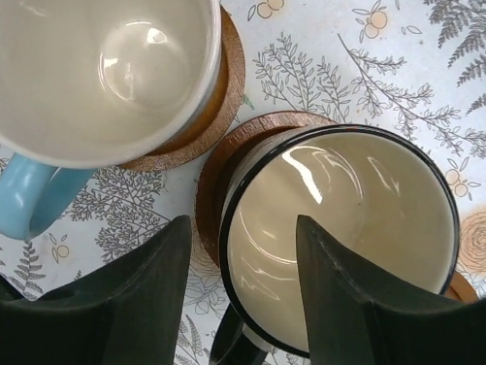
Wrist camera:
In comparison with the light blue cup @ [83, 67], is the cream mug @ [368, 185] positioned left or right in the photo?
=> right
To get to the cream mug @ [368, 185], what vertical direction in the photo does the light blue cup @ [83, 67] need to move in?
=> down
